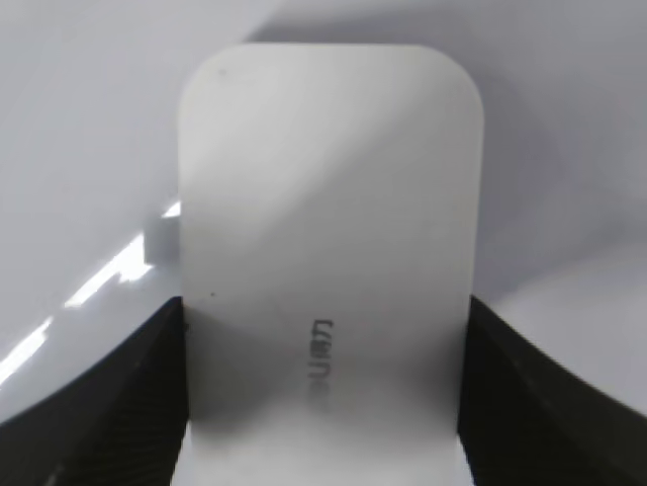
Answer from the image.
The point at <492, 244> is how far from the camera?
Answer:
0.141 m
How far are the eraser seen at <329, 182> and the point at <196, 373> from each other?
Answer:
0.051 m
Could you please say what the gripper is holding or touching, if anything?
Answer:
The gripper appears to be holding a pale grey, block-like object with rounded corners.
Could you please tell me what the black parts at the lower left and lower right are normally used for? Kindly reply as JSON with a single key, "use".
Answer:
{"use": "gripping and holding objects"}
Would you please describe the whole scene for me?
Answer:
A pale grey, block-like object with rounded corners fills the middle of the view, with small dark markings on its lower part. Black gripper fingers come in on either side of it near the bottom. The background is a blurry, pale grey surface with some bright reflections on the left.
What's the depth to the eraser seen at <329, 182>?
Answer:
0.101 m
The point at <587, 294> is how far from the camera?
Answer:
0.147 m
